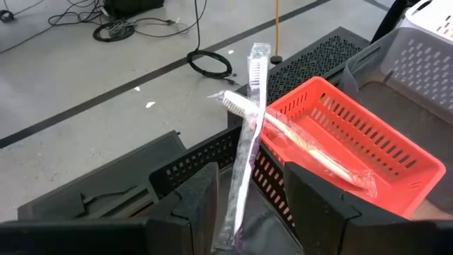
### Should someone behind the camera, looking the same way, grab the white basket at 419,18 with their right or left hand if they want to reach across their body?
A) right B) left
B) left

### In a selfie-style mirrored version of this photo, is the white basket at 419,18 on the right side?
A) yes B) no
B) no

